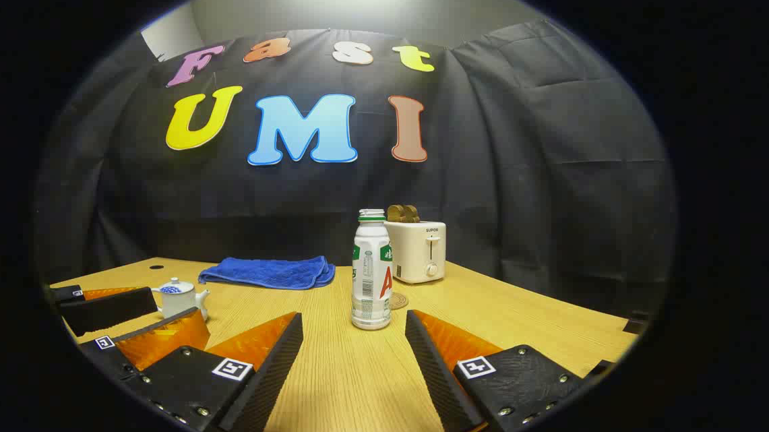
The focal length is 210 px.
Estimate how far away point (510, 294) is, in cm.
36.1
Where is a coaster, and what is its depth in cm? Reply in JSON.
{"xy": [397, 302], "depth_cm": 38.4}
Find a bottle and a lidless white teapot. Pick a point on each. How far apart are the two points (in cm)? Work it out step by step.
Bottle: at (371, 252), depth: about 27.8 cm
Lidless white teapot: at (182, 297), depth: about 21.7 cm
Difference across the image: about 28.1 cm
Depth difference = 27.8 - 21.7 = 6.1 cm
Straight-line distance = sqrt(difference across the image^2 + depth difference^2) = sqrt(28.1^2 + 6.1^2) = 28.8 cm
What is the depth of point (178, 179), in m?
0.565
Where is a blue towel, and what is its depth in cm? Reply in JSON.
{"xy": [275, 273], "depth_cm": 49.3}
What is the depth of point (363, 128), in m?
0.664
